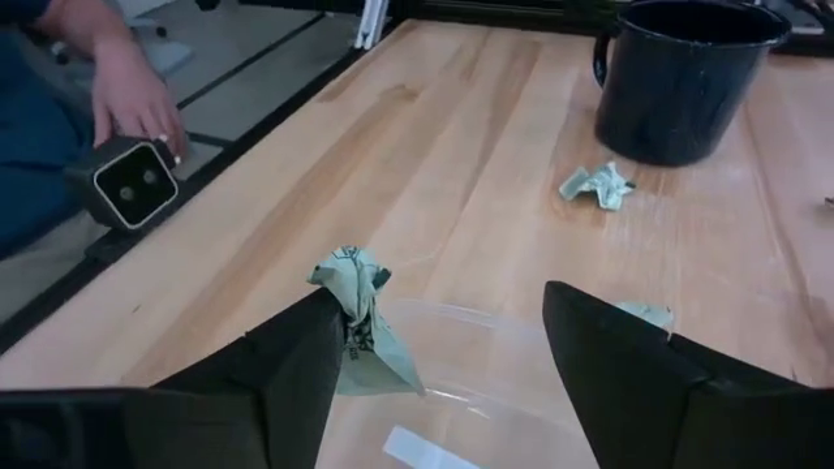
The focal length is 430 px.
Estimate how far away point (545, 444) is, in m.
0.178
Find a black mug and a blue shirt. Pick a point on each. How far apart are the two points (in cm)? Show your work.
Black mug: pixel (693, 44), depth ~ 24.6 cm
Blue shirt: pixel (44, 130), depth ~ 56.2 cm
Gap across the image ~ 65.3 cm
Depth gap = 56.2 - 24.6 = 31.6 cm
Distance = sqrt(gap across the image**2 + depth gap**2) = sqrt(65.3**2 + 31.6**2) = 72.5 cm
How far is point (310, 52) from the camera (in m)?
2.620
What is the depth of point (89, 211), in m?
0.257
